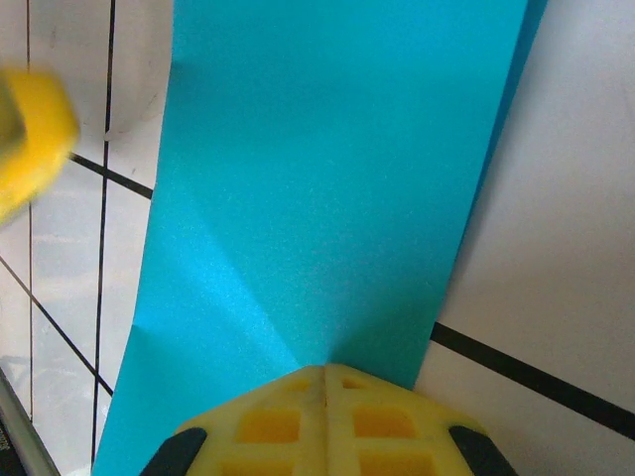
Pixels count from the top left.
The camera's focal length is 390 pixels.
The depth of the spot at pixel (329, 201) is 3.5 inches.
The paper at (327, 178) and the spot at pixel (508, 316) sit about 1.8 inches from each other.
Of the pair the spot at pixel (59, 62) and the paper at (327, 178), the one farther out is the spot at pixel (59, 62).
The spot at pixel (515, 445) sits 2.7 inches from the camera.
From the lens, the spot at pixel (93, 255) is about 7.1 inches away.
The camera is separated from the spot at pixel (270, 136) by 3.9 inches.
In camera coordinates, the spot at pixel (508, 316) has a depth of 2.7 inches.
